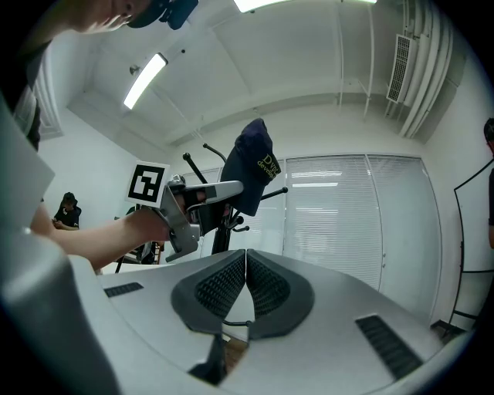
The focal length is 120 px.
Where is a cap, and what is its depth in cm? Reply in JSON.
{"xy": [251, 163], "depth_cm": 22.3}
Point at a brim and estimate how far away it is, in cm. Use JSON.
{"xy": [248, 202], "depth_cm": 22.8}
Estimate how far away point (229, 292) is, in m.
0.078
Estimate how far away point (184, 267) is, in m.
0.069
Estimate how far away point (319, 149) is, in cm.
142.5
